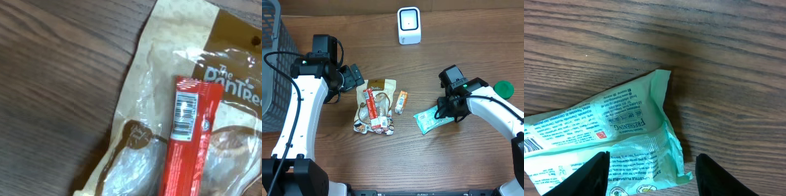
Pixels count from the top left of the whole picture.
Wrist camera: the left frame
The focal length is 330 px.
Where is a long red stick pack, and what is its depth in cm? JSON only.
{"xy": [181, 185], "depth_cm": 23.0}
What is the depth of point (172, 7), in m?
0.235
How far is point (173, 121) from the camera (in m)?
0.220
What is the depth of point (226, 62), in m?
0.233
